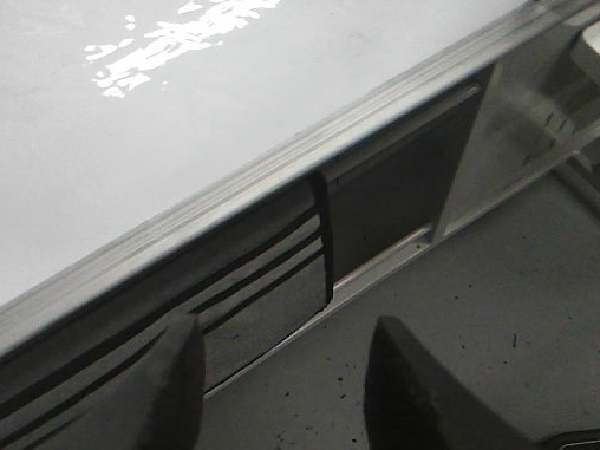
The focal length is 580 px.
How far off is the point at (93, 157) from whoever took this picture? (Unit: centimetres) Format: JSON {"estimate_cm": 26.1}
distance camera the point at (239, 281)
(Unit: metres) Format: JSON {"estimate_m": 0.451}
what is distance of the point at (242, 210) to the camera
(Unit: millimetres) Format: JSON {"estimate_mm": 294}
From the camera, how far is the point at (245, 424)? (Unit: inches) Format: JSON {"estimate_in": 40.2}
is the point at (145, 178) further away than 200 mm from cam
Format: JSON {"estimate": true}
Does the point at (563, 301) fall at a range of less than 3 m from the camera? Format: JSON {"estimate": true}
